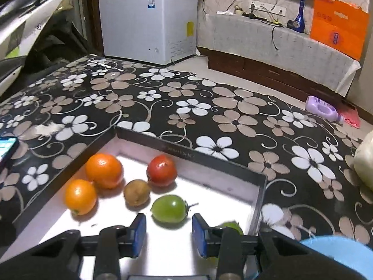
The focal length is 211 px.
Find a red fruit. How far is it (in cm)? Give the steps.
Position in the image: (162, 171)
Opposite edges: (153, 158), (168, 185)
Span in the image = √((168 − 153)² + (185 − 158)²) = 31 px
True span ≈ 3.1 cm
Depth = focal length × true span ÷ span in the image = 211 × 3.1 ÷ 31 = 21.1 cm
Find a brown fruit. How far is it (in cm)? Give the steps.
Position in the image: (137, 192)
Opposite edges: (132, 180), (142, 207)
Span in the image = √((142 − 132)² + (207 − 180)²) = 29 px
True span ≈ 2.7 cm
Depth = focal length × true span ÷ span in the image = 211 × 2.7 ÷ 29 = 19.6 cm
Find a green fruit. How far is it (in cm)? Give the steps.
Position in the image: (169, 210)
Opposite edges: (152, 203), (187, 217)
Span in the image = √((187 − 152)² + (217 − 203)²) = 38 px
True span ≈ 3.2 cm
Depth = focal length × true span ÷ span in the image = 211 × 3.2 ÷ 38 = 17.8 cm
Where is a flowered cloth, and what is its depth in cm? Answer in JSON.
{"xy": [236, 117], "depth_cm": 32.0}
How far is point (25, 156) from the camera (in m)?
0.264
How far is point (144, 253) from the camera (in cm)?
17.0
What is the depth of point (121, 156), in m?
0.249
